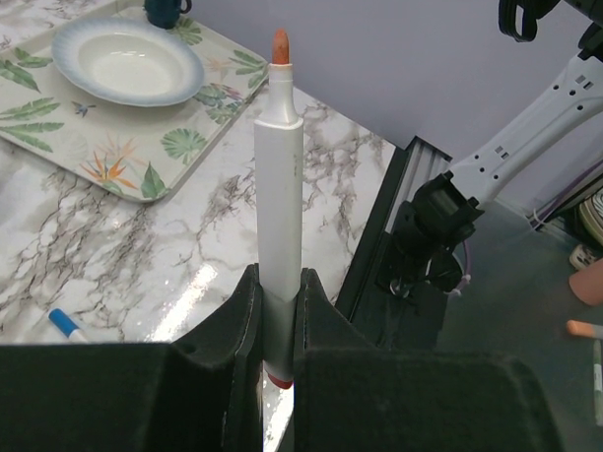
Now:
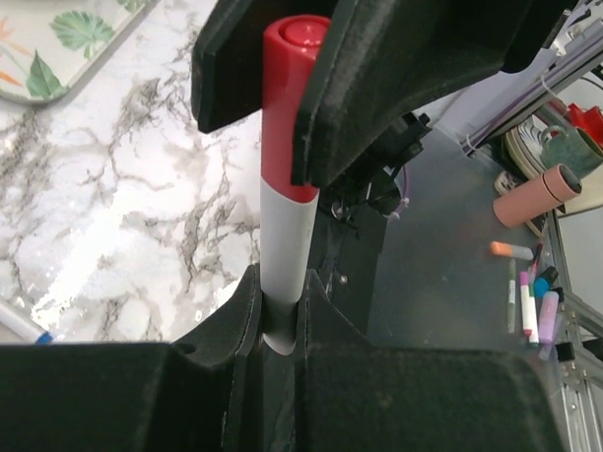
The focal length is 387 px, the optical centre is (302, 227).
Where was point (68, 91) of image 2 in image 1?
[169, 191]
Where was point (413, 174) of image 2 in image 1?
[474, 251]
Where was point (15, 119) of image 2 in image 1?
[131, 215]
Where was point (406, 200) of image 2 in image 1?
[467, 277]
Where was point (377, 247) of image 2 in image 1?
[437, 324]
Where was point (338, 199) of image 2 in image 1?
[396, 277]
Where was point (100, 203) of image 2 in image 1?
[187, 281]
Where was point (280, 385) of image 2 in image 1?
on the gripper
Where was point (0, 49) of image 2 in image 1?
[125, 163]
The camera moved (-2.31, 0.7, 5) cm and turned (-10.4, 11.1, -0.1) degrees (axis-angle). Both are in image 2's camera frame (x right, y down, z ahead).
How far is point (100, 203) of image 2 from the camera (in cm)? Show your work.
Match in image 1: (187, 281)
Lens distortion: small
Corrected for the turn = (187, 281) rotated by (10.4, -11.1, 0.1) degrees = (101, 211)
Disparity in y = 211 - 203 = 8 px, too small to triangulate
Depth ≈ 37.1 cm
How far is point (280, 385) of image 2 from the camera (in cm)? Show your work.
Match in image 1: it moves with the camera, so can't triangulate
Depth ≈ 4.7 cm
